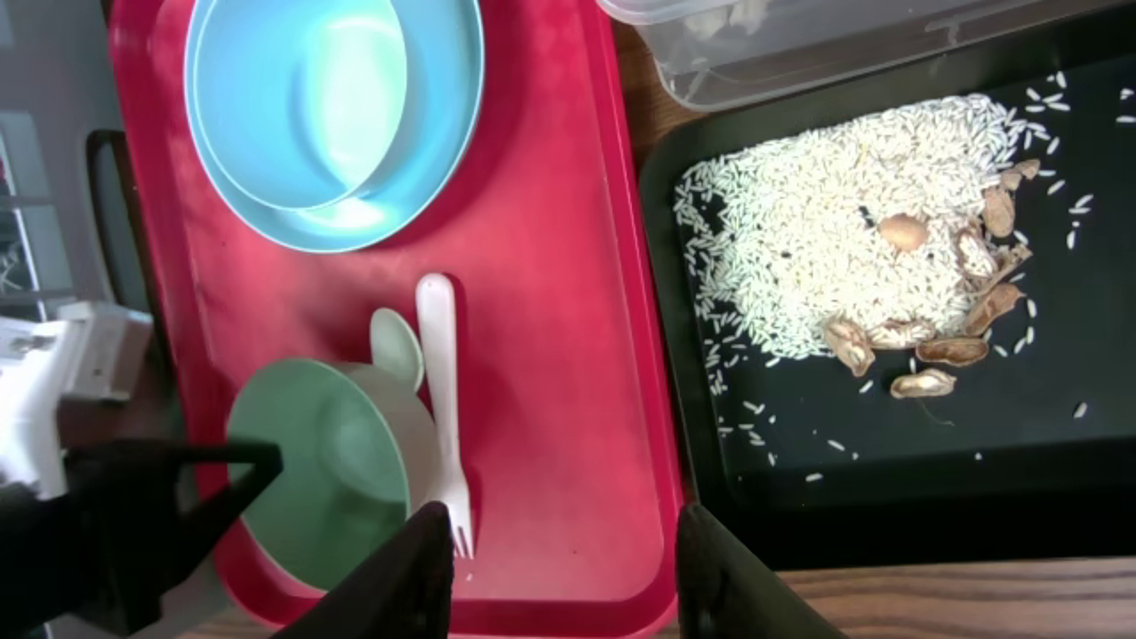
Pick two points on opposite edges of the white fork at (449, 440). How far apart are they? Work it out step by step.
Real span ~ 15.7 cm
Edge pixels: (433, 274), (460, 555)
Span in pixels = sqrt((460 - 433)**2 + (555 - 274)**2) = 282 px
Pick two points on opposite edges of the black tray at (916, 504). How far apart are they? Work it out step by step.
Real span ~ 19.3 cm
Edge pixels: (887, 71), (908, 561)
Span in pixels = sqrt((908 - 887)**2 + (561 - 71)**2) = 490 px
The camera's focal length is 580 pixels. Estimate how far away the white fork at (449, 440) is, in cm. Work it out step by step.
Depth = focal length * real span / span in pixels = 580 * 15.7 / 282 = 32.3 cm
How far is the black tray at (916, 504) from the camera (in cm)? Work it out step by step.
Depth = focal length * real span / span in pixels = 580 * 19.3 / 490 = 22.8 cm
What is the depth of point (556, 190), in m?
0.286
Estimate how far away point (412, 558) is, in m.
0.072
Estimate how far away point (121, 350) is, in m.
0.240
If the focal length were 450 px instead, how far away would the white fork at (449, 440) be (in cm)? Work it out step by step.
Depth = focal length * real span / span in pixels = 450 * 15.7 / 282 = 25.1 cm
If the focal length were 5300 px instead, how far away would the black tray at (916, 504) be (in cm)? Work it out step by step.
Depth = focal length * real span / span in pixels = 5300 * 19.3 / 490 = 208.8 cm
